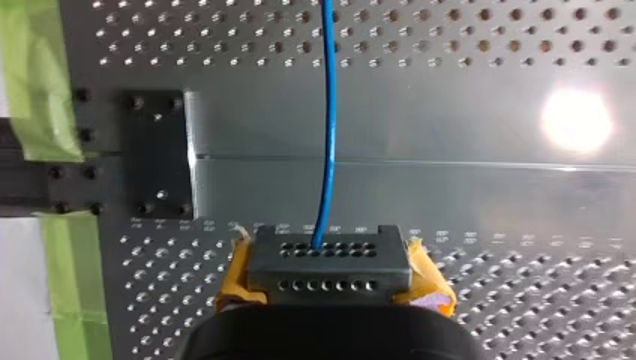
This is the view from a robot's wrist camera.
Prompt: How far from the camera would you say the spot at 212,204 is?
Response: 35.3 cm

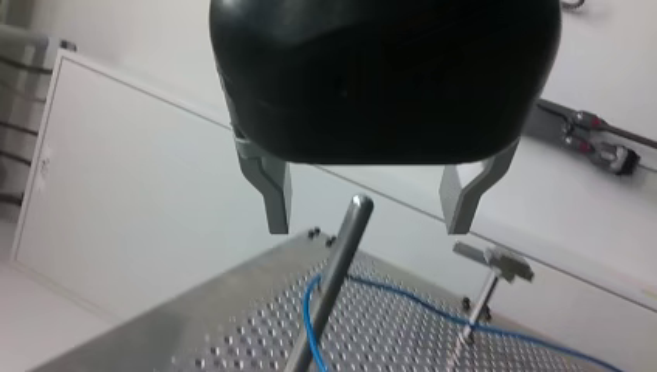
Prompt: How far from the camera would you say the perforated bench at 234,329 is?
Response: 37.6 cm

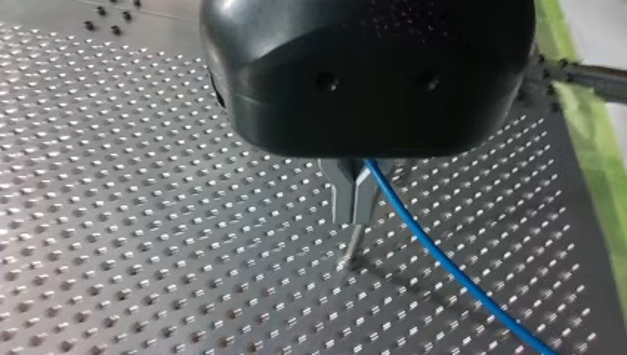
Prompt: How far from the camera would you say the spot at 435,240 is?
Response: 38.3 cm

